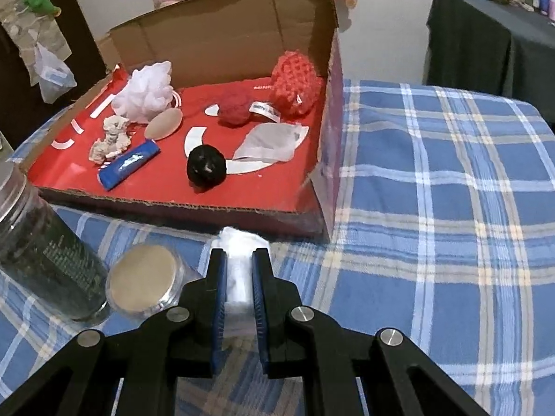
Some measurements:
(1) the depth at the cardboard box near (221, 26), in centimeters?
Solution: roughly 35.4 centimeters
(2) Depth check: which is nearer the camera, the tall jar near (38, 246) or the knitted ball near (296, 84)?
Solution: the tall jar
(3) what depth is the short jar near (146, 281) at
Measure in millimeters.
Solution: roughly 115 millimeters
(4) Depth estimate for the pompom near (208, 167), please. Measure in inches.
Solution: roughly 9.5 inches
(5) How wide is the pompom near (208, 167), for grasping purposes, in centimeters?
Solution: roughly 3.4 centimeters
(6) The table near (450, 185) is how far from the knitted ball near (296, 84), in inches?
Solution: roughly 7.0 inches
